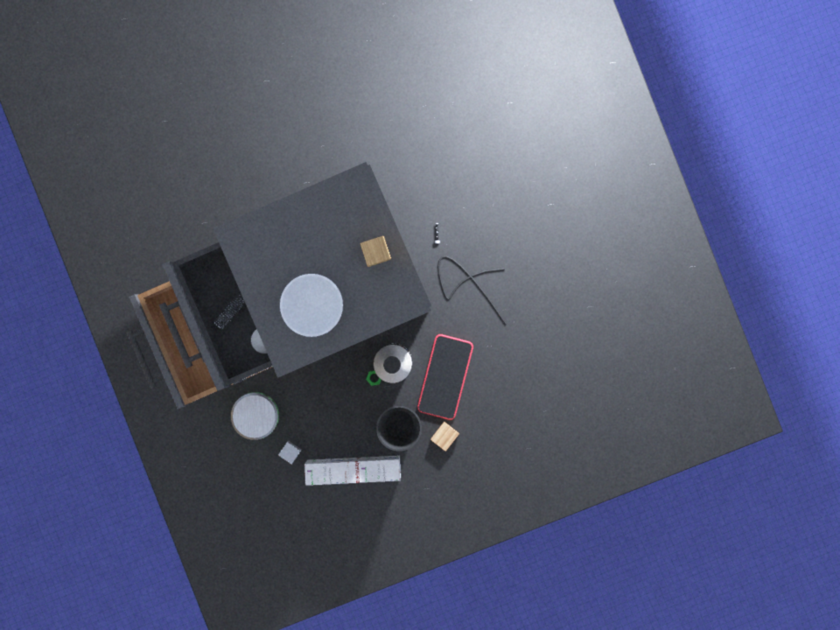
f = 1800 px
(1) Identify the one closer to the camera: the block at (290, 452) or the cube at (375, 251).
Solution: I'd say the cube.
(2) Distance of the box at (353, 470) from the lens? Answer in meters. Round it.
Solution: Somewhere near 3.2 m.
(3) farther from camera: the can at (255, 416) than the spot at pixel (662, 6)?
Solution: no
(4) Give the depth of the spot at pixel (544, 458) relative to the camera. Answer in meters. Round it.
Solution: The depth is 3.3 m.
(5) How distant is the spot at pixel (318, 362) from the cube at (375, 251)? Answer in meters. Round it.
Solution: About 0.7 m, straight-line.
